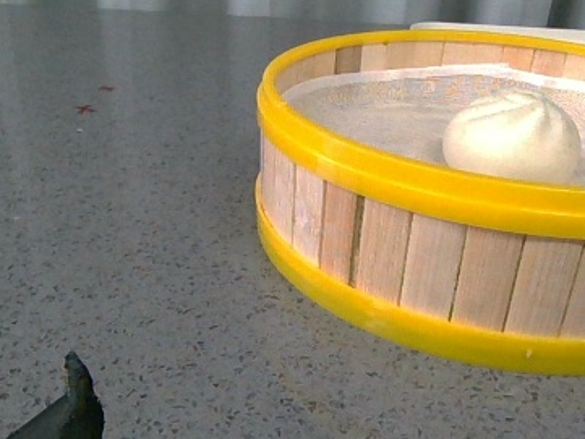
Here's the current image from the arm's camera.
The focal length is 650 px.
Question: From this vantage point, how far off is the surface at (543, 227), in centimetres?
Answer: 18.9

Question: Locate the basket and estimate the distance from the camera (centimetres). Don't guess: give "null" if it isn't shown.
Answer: (503, 281), 20.1 centimetres

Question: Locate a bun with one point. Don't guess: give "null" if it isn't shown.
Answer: (514, 138)

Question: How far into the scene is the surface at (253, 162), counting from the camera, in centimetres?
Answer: 37.1

